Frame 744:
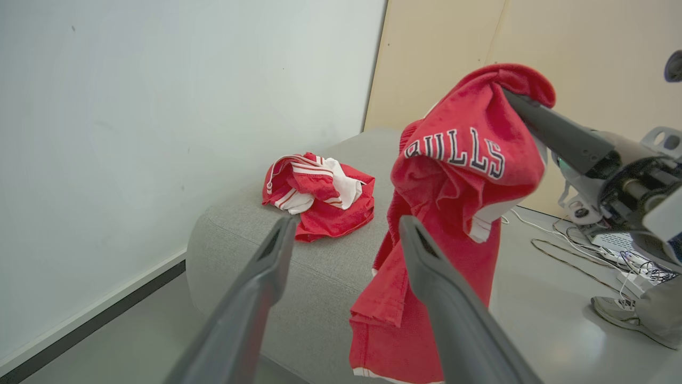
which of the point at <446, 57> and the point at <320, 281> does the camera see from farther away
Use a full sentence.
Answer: In this photo, of the point at <446, 57> and the point at <320, 281>, the more distant one is the point at <446, 57>.
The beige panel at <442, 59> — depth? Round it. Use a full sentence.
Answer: The estimated depth of the beige panel at <442, 59> from the camera is 123 centimeters.
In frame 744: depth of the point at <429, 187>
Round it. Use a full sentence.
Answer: The camera sees the point at <429, 187> at a depth of 18 centimeters.
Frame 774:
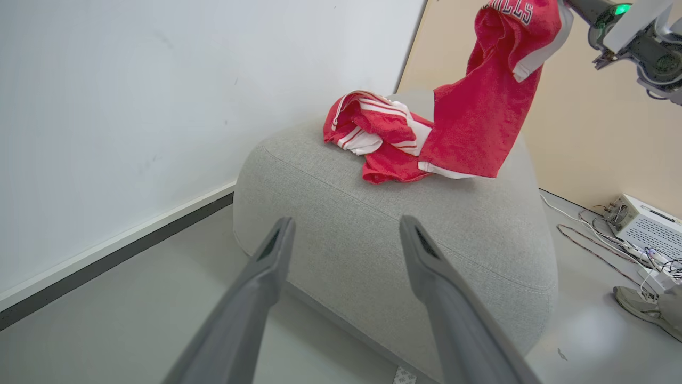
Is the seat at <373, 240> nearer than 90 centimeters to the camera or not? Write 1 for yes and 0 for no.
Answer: 1
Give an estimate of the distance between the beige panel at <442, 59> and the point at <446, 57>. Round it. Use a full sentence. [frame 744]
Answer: From the beige panel at <442, 59> to the point at <446, 57> it is 2 centimeters.
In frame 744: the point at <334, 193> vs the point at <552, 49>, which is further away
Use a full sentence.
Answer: Of the point at <334, 193> and the point at <552, 49>, the more remote from the camera is the point at <552, 49>.
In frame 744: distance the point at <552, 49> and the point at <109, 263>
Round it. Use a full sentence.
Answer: The distance of the point at <552, 49> from the point at <109, 263> is about 170 centimeters.
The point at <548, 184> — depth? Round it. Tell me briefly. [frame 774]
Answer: The depth at the point at <548, 184> is 141 centimeters.
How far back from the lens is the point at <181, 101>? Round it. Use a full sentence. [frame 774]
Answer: The estimated depth of the point at <181, 101> from the camera is 51 centimeters.
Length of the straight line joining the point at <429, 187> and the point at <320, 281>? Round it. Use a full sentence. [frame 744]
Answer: Going straight from the point at <429, 187> to the point at <320, 281> covers 26 centimeters.
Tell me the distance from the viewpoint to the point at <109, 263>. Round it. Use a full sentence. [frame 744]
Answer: The distance from the camera to the point at <109, 263> is 55 centimeters.
